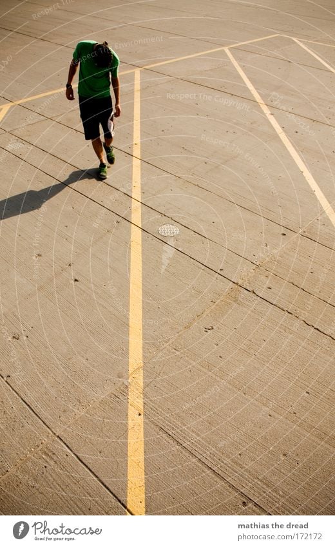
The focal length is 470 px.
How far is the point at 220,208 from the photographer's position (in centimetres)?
637

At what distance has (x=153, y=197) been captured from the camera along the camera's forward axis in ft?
21.5

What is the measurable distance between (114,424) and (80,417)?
29 centimetres

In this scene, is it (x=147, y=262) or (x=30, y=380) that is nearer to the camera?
(x=30, y=380)

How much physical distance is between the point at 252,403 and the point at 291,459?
0.56 metres

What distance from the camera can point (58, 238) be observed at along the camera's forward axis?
5770 millimetres

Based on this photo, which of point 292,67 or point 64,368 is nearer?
point 64,368

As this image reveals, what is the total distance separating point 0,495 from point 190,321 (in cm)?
228

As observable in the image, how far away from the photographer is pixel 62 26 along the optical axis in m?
15.1

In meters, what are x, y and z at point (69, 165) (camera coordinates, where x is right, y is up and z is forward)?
(-1.51, 1.67, 7.26)

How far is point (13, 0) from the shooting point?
1931cm

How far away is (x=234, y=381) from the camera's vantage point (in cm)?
416

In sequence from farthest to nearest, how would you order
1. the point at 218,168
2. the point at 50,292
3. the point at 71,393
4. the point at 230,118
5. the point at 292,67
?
1. the point at 292,67
2. the point at 230,118
3. the point at 218,168
4. the point at 50,292
5. the point at 71,393

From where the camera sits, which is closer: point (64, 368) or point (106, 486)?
point (106, 486)

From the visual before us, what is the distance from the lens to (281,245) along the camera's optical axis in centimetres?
576

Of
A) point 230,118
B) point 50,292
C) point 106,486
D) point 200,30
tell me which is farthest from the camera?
point 200,30

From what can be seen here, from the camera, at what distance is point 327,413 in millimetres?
3930

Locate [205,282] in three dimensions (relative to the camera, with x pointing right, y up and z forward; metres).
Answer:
(0.42, -0.10, 5.19)

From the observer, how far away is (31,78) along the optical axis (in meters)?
10.6

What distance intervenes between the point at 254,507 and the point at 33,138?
683cm

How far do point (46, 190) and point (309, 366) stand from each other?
4.33 meters

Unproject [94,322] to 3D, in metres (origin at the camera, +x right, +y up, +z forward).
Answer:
(-0.73, -0.49, 4.70)

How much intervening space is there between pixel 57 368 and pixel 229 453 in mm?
1676
